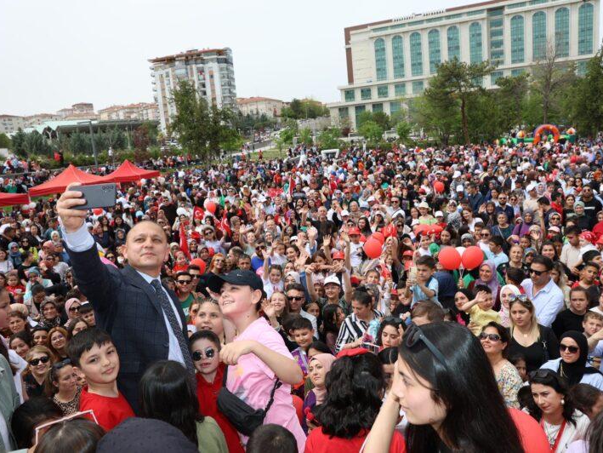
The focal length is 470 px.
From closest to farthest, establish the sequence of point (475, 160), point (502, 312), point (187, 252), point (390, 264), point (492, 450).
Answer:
point (492, 450)
point (502, 312)
point (390, 264)
point (187, 252)
point (475, 160)

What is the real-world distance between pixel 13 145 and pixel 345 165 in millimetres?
48900

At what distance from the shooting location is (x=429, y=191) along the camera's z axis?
13544 millimetres

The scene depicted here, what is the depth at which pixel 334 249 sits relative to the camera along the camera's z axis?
26.3ft

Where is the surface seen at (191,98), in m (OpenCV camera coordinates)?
(-6.42, -7.49, 27.65)

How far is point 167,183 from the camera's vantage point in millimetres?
22224

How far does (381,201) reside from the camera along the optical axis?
12.6 m

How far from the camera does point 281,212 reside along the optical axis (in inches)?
488

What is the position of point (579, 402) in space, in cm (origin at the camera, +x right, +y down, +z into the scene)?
(180, 114, 309)

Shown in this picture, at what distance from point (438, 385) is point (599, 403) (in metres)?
2.26

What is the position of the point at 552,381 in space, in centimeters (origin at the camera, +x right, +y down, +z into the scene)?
(165, 101, 313)

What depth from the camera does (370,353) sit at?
2612 millimetres

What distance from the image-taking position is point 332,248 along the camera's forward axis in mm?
8531

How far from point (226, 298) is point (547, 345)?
3.27 m

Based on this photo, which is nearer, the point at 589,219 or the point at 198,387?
the point at 198,387

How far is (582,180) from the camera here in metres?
11.0

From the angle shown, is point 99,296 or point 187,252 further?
point 187,252

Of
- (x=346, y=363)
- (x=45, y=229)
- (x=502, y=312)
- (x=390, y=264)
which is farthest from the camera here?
(x=45, y=229)

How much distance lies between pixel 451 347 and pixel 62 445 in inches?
51.1

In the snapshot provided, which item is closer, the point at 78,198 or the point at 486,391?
the point at 486,391

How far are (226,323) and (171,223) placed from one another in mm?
10048

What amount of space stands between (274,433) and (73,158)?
3921 centimetres

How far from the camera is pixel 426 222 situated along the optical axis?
370 inches
